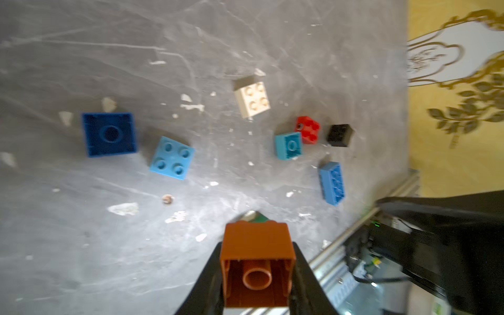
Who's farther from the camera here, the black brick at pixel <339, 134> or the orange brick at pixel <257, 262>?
The black brick, I'd say.
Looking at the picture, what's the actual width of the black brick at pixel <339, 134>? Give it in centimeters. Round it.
Approximately 4 cm.
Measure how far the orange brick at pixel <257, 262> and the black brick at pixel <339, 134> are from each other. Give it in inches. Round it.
Estimated: 11 in.
